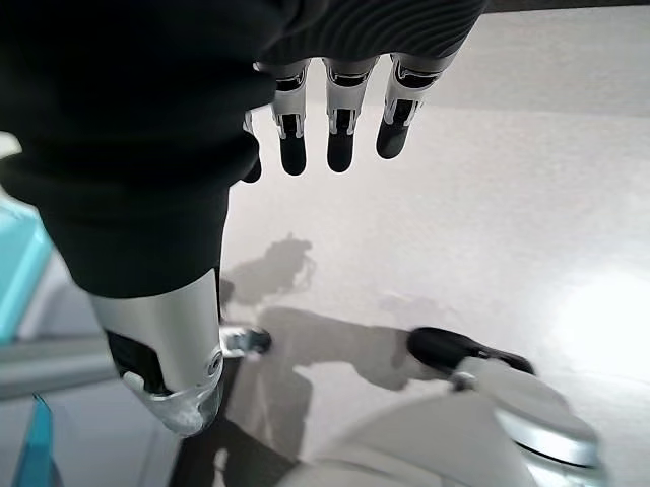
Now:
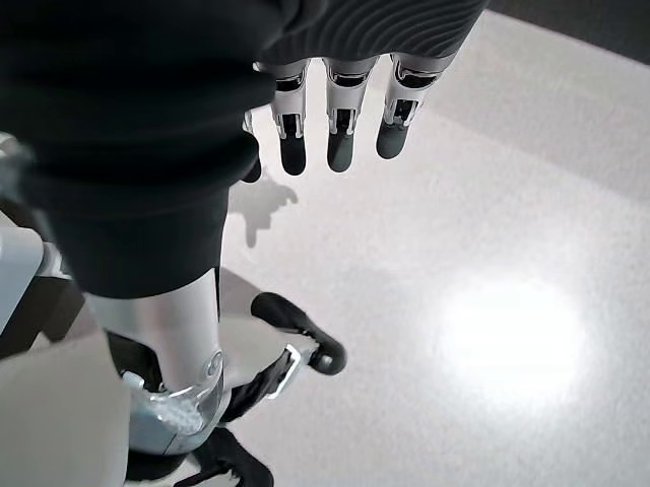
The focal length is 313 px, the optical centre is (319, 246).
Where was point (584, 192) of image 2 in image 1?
out of view
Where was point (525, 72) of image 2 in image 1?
[606, 47]
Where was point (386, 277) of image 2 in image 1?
[537, 281]
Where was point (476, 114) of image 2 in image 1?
[571, 98]
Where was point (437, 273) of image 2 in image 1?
[595, 263]
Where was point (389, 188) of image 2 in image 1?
[505, 193]
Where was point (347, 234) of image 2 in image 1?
[477, 249]
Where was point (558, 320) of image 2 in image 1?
out of view
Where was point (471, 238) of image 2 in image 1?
[620, 217]
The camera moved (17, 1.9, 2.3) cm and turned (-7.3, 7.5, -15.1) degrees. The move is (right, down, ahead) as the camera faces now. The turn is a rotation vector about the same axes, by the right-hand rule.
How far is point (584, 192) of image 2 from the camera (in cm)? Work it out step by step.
Match in image 1: out of view, so can't triangulate
Depth ≈ 53.7 cm
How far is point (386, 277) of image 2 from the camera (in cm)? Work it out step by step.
Match in image 1: (537, 281)
Lens distortion: small
Without the rotation = (537, 281) rotated by (7.3, -7.5, 15.1) degrees = (469, 286)
Disparity in x = 469 − 386 = 83 px
Pixels from centre = 469 − 319 = 150 px
Depth = (focal length × move right − pixels from centre × move ahead) / disparity = (313 × 17 − 150 × 2.3) / 83 = (5321 − 345) / 83 = 4976 / 83 = 60.0 cm
